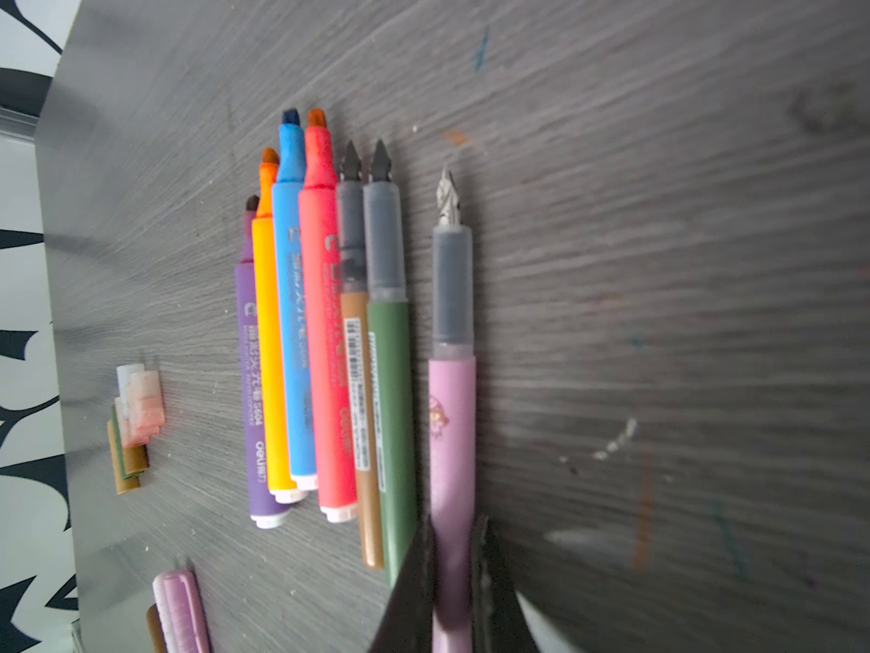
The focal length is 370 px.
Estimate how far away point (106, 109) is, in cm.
29.9
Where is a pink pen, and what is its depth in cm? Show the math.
Pixel: (452, 363)
Opposite edges: (429, 410), (474, 410)
Apparent size = 474 - 429 = 45 px
Actual size ≈ 1.1 cm
Depth = focal length · actual size / apparent size = 370 · 1.1 / 45 = 9.0 cm
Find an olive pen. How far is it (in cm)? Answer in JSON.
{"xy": [383, 223], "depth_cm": 10.0}
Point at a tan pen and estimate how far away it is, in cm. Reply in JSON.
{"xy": [350, 186], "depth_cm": 10.8}
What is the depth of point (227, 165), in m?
0.175
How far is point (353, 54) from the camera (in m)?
0.118
